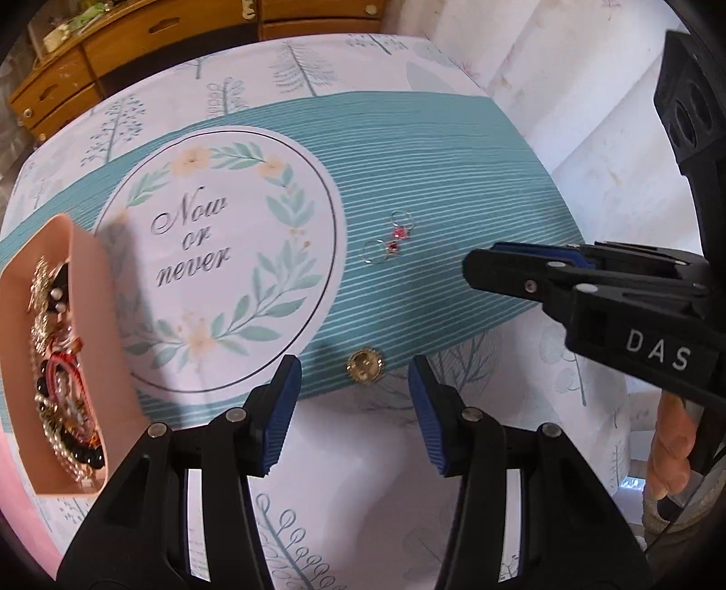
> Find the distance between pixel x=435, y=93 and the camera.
23.6 cm
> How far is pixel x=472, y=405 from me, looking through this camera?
15.1 cm
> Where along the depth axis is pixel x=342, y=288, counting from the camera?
16.1 cm
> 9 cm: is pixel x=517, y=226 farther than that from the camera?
yes
